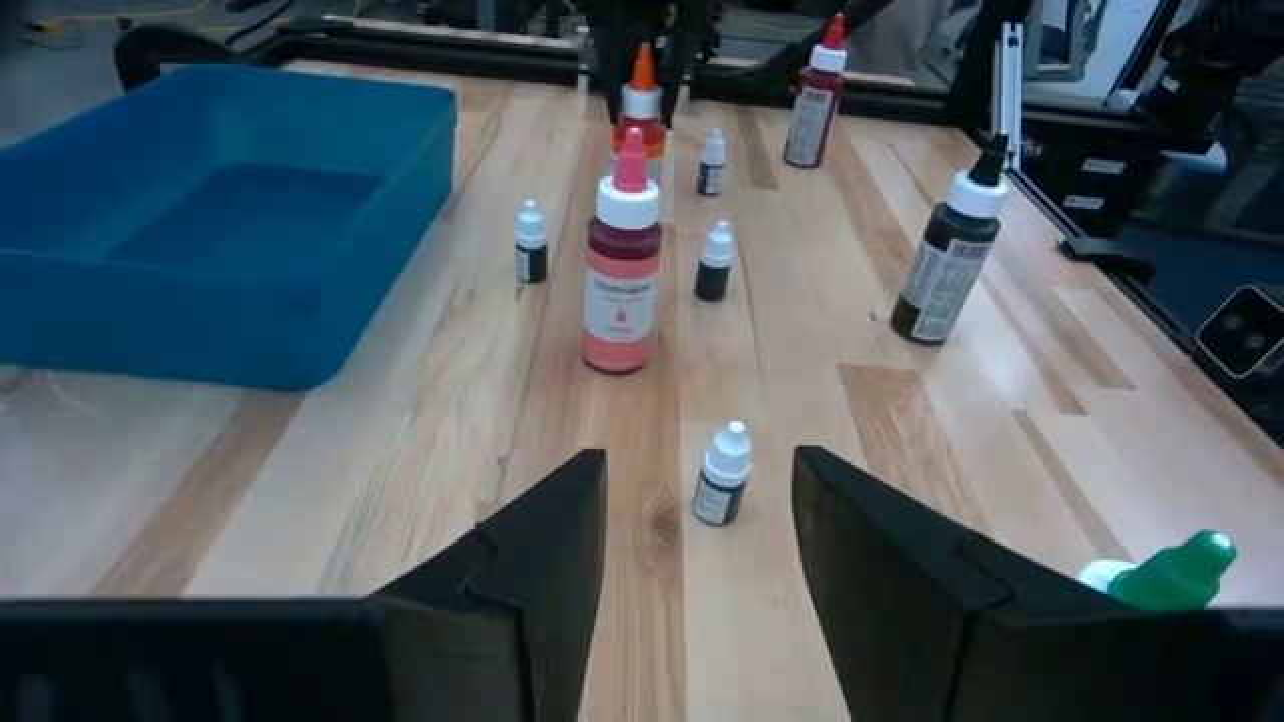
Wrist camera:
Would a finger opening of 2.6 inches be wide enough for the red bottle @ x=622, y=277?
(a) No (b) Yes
(b)
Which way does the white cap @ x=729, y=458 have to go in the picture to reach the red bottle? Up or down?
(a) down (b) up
(b)
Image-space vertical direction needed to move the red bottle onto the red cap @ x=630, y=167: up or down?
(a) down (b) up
(b)
